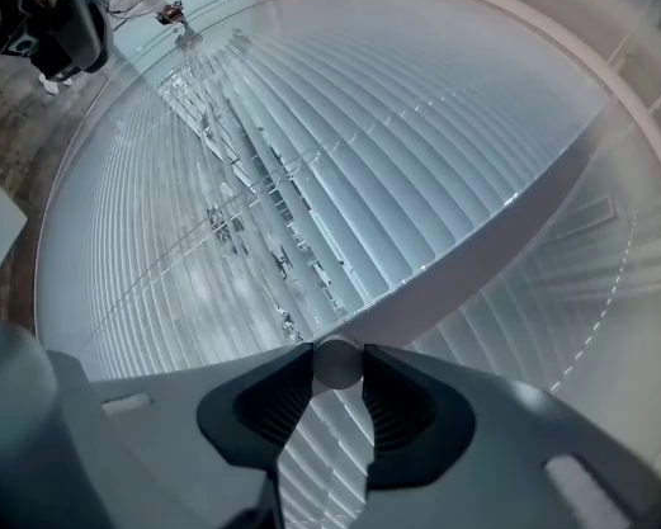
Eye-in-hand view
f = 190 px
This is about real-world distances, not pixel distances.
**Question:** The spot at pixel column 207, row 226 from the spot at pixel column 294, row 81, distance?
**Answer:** That's roughly 0.242 m.

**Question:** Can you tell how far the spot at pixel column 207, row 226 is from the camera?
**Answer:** I'd estimate 0.195 m.

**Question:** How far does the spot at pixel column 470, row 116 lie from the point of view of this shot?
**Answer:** Maybe 0.167 m.

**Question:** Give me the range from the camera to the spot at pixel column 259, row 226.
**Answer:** 0.184 m.

